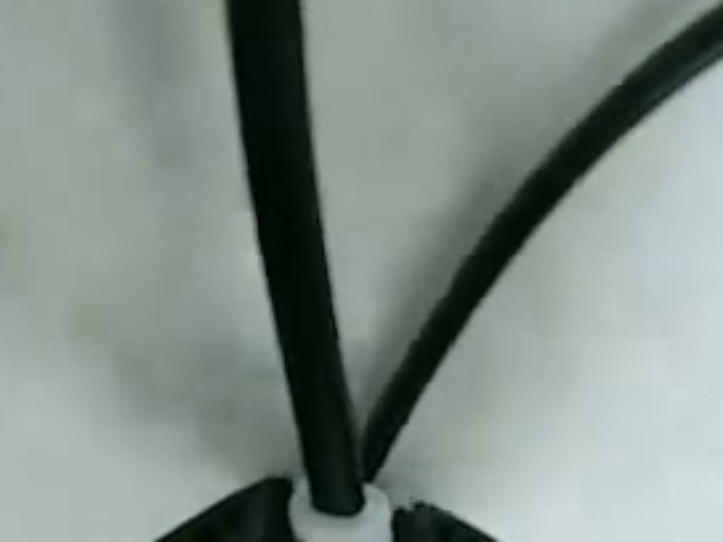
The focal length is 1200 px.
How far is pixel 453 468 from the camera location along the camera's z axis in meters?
0.122

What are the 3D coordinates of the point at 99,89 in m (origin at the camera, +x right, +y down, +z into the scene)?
(-0.023, -0.016, 0.109)

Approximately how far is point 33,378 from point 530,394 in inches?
2.01

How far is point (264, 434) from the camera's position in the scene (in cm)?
12.3

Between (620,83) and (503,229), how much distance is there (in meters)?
0.016

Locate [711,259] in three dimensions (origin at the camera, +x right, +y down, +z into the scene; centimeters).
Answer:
(3.1, -0.1, 10.8)

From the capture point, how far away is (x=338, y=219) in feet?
0.365

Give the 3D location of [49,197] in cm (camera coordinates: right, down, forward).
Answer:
(-2.9, -0.7, 11.4)

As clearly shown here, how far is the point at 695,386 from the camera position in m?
0.114

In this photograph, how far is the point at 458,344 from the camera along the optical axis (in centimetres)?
11.5

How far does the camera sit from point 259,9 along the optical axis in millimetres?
91

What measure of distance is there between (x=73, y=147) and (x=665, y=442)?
6.3 cm

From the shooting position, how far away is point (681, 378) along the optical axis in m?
0.114

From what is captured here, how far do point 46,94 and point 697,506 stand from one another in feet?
0.244

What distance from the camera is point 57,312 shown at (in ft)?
0.394

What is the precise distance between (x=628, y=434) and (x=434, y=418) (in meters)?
0.019

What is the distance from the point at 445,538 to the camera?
0.389 feet
